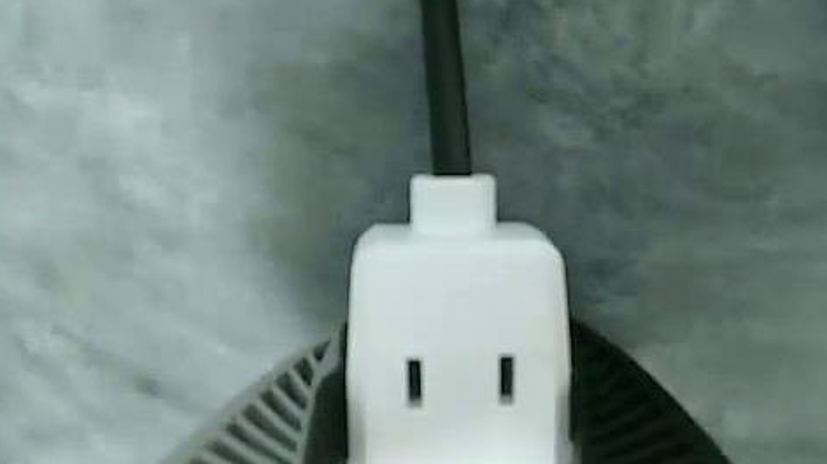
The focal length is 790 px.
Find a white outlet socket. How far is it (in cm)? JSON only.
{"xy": [456, 408], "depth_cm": 9.7}
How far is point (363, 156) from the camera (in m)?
0.105
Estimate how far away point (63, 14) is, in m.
0.099
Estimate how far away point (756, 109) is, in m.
0.103
